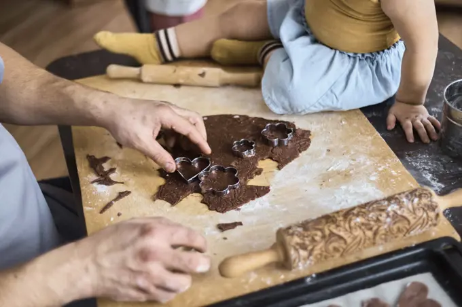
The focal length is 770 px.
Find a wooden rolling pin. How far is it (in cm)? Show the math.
Position in the image: (183, 76)
Edges: (106, 70), (261, 79)
Size in pixels = √((261 - 106)² + (79 - 70)²) = 155 px
Actual size ≈ 28.4 cm
Distance from the camera = focal length × actual size / size in pixels = 770 × 28.4 / 155 = 141.1 cm
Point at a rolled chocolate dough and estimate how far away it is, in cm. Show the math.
Position in the image: (227, 158)
Edges: (153, 197), (306, 130)
Size in pixels = √((306 - 153)² + (197 - 130)²) = 167 px
Actual size ≈ 26.7 cm
Distance from the camera = focal length × actual size / size in pixels = 770 × 26.7 / 167 = 123.1 cm
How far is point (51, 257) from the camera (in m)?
1.00
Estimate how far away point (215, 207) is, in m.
1.14
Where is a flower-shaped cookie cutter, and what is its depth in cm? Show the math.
Position in the image: (227, 184)
Edges: (200, 181), (238, 178)
Size in pixels = √((238 - 200)² + (181 - 178)²) = 38 px
Actual size ≈ 5.9 cm
Distance from the camera = focal length × actual size / size in pixels = 770 × 5.9 / 38 = 119.6 cm
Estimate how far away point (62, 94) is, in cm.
123.6
